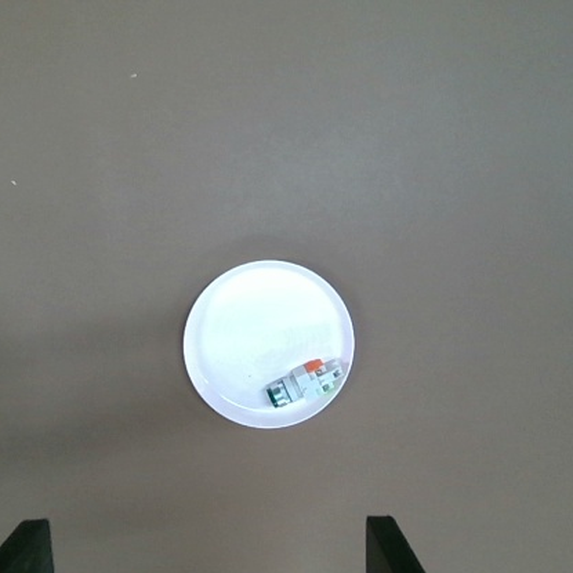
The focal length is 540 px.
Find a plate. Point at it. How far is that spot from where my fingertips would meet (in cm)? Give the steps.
Where the fingertips would meet: at (209, 528), depth ≈ 16.4 cm
Plate: at (271, 316), depth ≈ 58.5 cm
Ahead = object depth - fingertip depth = 58.5 - 16.4 = 42.1 cm
Right of the fingertips ≈ 4.0 cm
Down from the fingertips ≈ -7.8 cm
Straight-line distance = √(ahead² + right² + down²) = √(42.1² + 4.0² + (-7.8)²) = 43.0 cm
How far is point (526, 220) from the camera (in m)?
0.577
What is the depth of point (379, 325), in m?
0.593
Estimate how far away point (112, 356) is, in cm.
59.1
